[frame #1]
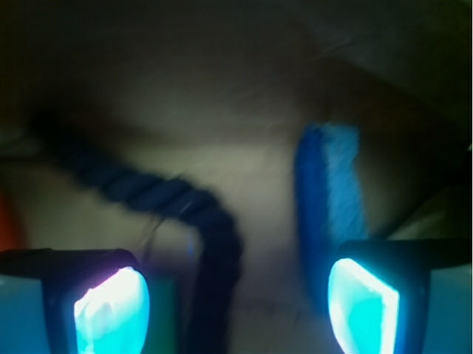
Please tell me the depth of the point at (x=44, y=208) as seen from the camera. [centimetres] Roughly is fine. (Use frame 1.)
Approximately 11 cm
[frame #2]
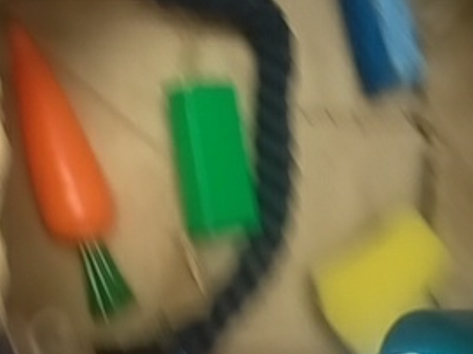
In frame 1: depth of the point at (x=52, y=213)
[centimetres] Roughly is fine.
Approximately 11 cm
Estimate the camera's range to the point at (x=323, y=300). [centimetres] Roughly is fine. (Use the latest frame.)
Approximately 24 cm
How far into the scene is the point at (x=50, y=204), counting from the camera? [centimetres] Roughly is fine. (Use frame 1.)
Approximately 11 cm
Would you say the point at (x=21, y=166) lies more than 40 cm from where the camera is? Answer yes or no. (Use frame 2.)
No
